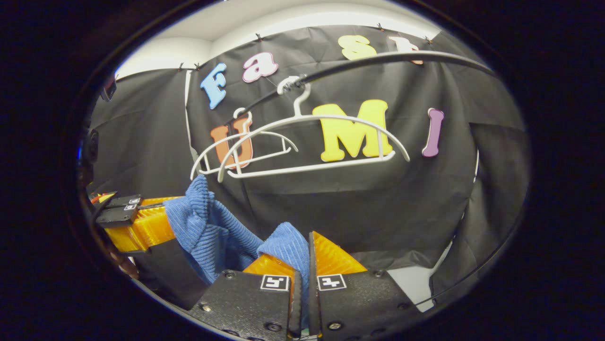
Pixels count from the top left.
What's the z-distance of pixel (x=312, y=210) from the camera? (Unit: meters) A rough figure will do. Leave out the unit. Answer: 0.80
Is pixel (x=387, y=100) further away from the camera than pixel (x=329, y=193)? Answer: No.
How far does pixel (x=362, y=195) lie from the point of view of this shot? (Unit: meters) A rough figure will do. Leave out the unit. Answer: 0.73
